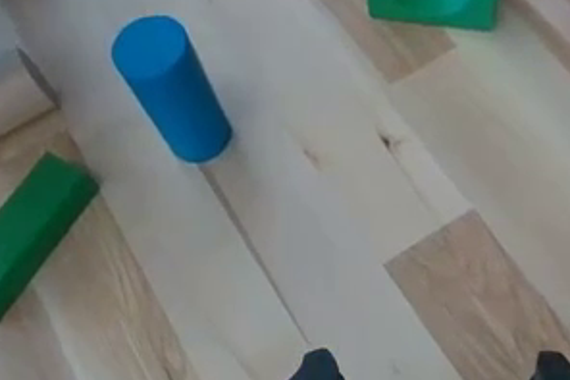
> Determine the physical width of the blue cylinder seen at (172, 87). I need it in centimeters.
2.8 cm
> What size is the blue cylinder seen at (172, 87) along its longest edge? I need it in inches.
2.5 in
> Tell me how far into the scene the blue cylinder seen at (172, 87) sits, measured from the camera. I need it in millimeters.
237 mm
